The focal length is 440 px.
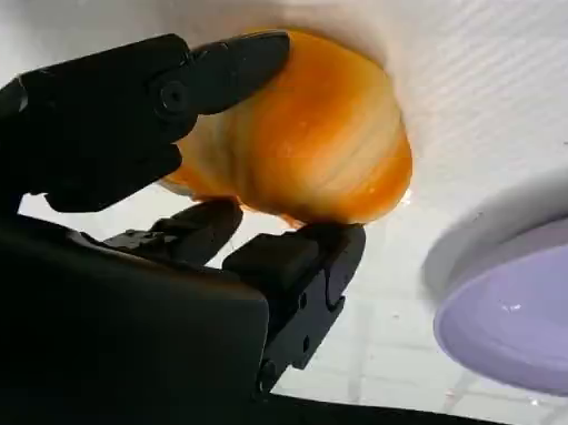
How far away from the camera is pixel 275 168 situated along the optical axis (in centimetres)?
13.1

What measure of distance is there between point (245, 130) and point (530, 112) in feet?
0.32

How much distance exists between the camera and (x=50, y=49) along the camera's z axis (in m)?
0.17

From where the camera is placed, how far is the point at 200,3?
141 millimetres

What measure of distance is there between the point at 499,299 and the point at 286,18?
0.620ft

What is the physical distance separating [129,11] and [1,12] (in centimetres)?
5.4

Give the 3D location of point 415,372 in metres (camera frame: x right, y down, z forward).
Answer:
(0.109, 0.134, 0.368)

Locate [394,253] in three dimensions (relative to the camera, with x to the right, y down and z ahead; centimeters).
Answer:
(5.9, 2.2, 23.5)

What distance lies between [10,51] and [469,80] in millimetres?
178

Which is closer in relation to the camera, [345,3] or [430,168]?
[345,3]

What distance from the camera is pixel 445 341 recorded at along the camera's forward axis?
0.25 m

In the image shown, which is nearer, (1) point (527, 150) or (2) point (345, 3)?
(2) point (345, 3)

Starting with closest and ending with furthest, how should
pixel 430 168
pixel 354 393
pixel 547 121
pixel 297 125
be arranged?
pixel 297 125, pixel 547 121, pixel 430 168, pixel 354 393

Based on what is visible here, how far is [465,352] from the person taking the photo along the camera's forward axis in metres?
0.27

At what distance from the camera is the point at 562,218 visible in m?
0.18

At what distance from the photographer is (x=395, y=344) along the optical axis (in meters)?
0.33

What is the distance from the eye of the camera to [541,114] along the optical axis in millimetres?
149

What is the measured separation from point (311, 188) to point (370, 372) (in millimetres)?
305

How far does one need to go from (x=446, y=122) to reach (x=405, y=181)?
0.03 metres

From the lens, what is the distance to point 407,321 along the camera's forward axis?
0.977 feet

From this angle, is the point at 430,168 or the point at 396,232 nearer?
the point at 430,168

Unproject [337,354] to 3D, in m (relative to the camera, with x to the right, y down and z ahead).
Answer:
(0.045, 0.120, 0.373)

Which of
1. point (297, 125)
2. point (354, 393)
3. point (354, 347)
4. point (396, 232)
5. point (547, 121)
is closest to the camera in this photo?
point (297, 125)
